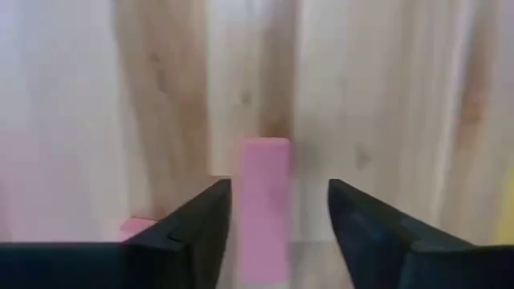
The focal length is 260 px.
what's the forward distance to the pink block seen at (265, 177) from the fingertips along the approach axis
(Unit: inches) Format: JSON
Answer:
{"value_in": 0.9}
